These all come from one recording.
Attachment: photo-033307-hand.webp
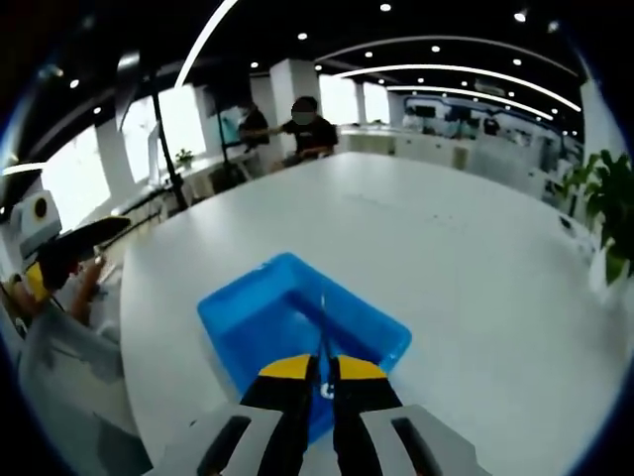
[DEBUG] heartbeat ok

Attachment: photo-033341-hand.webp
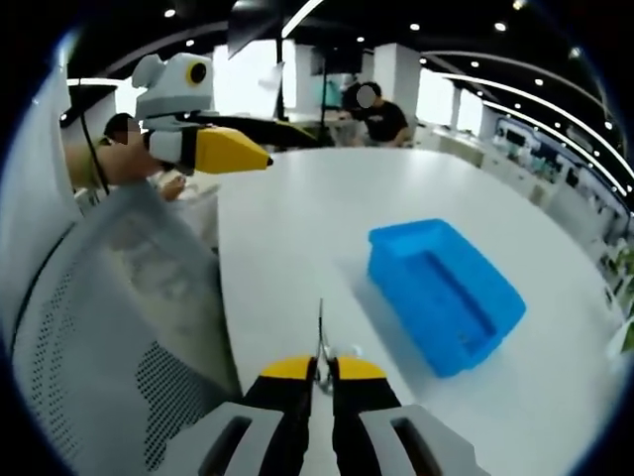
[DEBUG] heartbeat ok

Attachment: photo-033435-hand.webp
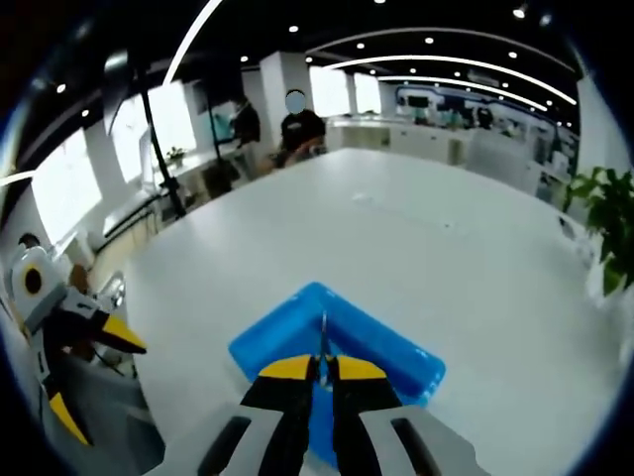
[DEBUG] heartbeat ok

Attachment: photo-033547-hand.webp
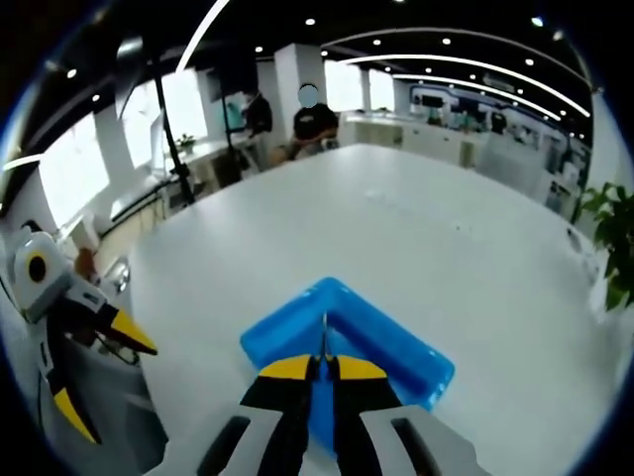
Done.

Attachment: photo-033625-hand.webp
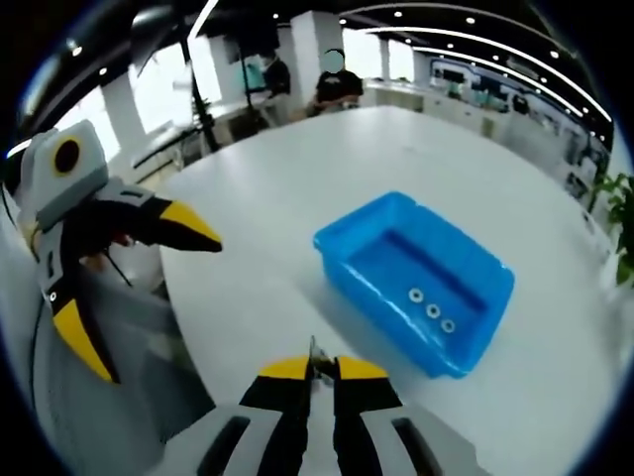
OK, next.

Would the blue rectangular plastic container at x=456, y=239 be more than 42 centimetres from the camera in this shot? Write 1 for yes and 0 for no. 0
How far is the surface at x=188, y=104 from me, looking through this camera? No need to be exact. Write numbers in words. forty-four centimetres
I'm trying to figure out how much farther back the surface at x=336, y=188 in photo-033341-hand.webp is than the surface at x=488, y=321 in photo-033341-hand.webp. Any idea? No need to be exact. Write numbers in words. twenty-six centimetres
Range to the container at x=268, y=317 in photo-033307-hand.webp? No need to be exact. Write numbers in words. twenty-three centimetres
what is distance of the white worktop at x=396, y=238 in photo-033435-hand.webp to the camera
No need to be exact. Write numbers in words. thirty-seven centimetres
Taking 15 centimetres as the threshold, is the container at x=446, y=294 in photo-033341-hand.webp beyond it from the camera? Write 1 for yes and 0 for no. 1
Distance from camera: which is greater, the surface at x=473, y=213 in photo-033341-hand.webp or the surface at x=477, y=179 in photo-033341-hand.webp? the surface at x=477, y=179 in photo-033341-hand.webp
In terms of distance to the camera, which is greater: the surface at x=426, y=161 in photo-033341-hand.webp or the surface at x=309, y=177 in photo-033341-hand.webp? the surface at x=426, y=161 in photo-033341-hand.webp
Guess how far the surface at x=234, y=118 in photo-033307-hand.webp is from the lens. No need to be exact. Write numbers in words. one hundred forty-seven centimetres
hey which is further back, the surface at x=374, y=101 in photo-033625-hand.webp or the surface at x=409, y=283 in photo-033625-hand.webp the surface at x=374, y=101 in photo-033625-hand.webp
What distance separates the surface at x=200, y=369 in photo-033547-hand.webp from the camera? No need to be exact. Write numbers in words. twenty centimetres
